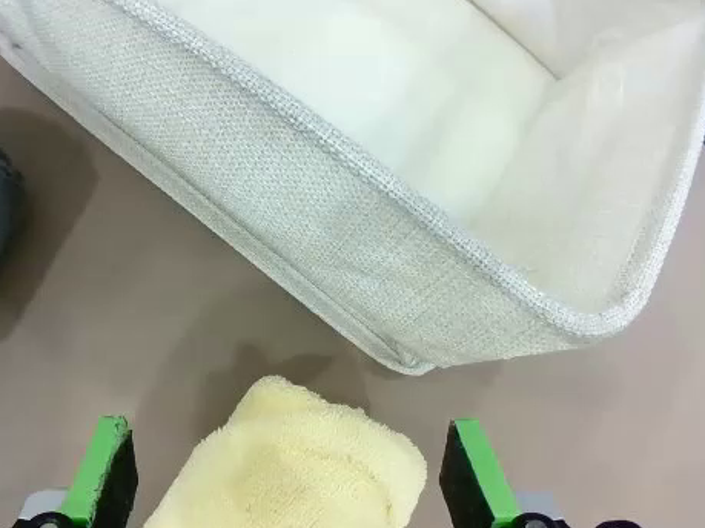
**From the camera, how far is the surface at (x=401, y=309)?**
185 millimeters.

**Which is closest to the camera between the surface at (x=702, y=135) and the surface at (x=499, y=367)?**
The surface at (x=702, y=135).

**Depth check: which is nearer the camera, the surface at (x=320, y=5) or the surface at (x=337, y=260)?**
The surface at (x=337, y=260).

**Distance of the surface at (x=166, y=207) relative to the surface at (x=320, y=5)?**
134 millimeters.

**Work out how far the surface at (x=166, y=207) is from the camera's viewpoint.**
240 millimeters.

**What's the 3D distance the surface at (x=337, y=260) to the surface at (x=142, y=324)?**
102 millimeters.

